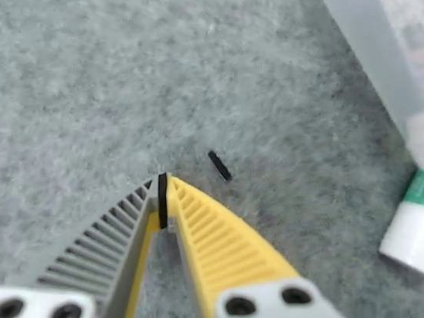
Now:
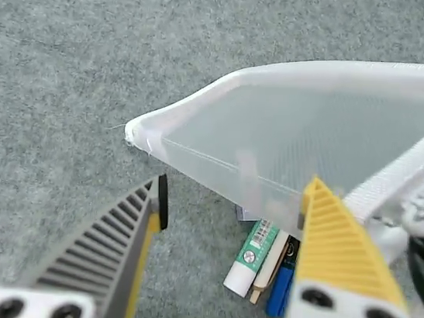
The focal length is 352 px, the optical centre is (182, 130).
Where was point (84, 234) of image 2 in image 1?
on the gripper
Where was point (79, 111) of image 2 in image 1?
out of view
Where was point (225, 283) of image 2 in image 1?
[382, 249]
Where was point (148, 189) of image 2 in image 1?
on the gripper
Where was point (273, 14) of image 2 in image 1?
out of view
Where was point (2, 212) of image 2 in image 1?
out of view
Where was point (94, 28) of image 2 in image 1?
out of view
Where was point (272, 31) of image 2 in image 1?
out of view
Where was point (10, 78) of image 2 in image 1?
out of view
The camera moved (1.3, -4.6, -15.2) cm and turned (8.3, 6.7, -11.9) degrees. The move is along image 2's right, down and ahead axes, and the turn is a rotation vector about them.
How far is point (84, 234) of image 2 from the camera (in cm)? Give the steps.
Match in image 1: it moves with the camera, so can't triangulate
Depth by eye ~ 9.6 cm
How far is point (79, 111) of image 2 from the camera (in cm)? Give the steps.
Match in image 1: out of view, so can't triangulate
Depth by eye ~ 29.1 cm
